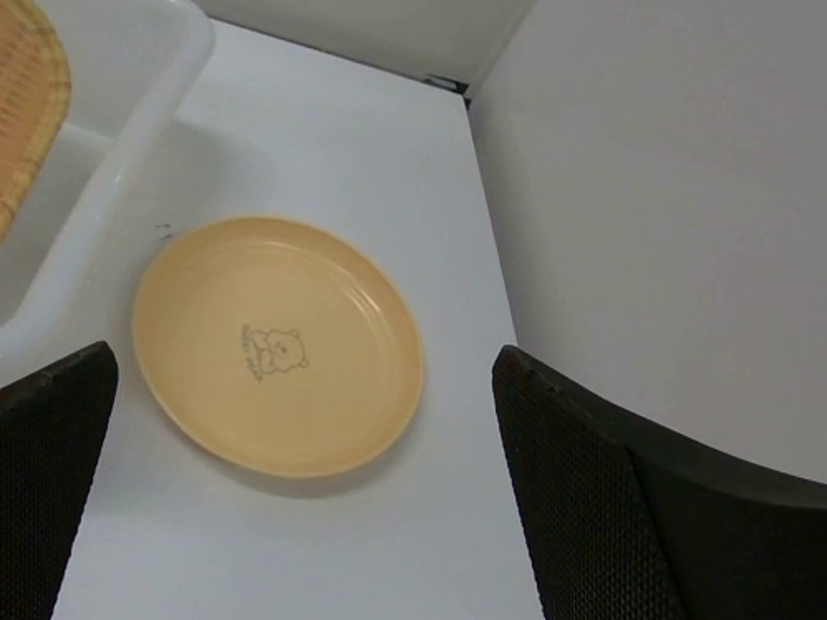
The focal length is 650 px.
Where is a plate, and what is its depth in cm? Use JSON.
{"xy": [277, 345], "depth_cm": 44.6}
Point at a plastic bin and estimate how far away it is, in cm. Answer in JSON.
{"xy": [138, 40], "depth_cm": 47.3}
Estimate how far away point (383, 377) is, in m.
0.460
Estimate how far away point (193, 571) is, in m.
0.346
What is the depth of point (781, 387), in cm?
34.6
